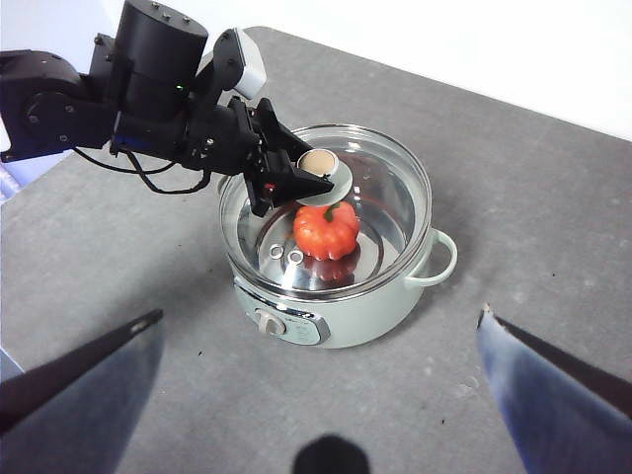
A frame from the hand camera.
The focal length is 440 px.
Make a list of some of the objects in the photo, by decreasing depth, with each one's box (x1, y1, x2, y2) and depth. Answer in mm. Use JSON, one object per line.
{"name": "red toy pumpkin", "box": [293, 201, 359, 261], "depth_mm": 517}
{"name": "white electric cooking pot", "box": [220, 124, 457, 349], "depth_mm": 443}

